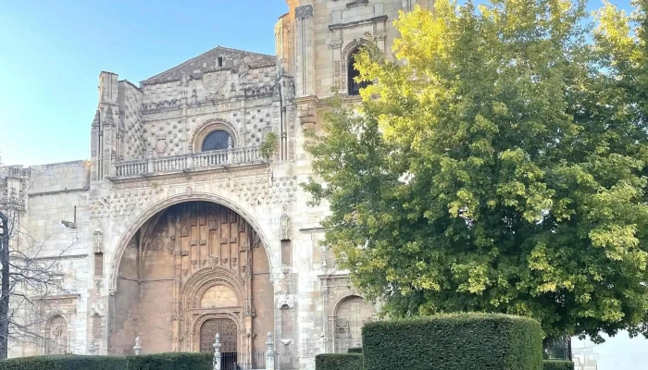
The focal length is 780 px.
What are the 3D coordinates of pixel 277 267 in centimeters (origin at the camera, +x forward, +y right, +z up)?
(2709, -163, -289)

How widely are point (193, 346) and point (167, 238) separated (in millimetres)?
4447

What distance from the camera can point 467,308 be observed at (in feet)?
52.4

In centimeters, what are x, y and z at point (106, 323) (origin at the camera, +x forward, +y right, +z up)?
(2862, -801, -510)

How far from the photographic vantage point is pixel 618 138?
1573 centimetres

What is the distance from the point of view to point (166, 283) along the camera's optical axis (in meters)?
31.0

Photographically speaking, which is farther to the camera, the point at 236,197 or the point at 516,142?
the point at 236,197

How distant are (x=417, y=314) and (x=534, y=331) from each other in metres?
4.38

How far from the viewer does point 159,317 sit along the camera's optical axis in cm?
3069

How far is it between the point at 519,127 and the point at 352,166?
12.7 ft

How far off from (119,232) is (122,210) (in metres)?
0.85

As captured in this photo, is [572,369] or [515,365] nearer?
[515,365]

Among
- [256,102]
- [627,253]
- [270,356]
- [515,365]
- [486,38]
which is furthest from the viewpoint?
[256,102]

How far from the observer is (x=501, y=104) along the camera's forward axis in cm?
1512

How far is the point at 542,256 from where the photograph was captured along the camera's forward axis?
48.9 ft

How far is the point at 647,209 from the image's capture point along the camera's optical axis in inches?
580

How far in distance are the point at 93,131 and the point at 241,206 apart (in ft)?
22.5

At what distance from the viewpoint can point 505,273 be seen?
15336 millimetres

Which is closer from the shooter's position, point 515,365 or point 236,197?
point 515,365

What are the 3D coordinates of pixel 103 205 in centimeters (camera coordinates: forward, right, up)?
(2955, -840, -79)

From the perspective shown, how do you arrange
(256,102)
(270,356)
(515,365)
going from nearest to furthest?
(515,365)
(270,356)
(256,102)

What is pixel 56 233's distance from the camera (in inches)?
1185

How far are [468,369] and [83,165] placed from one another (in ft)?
74.2
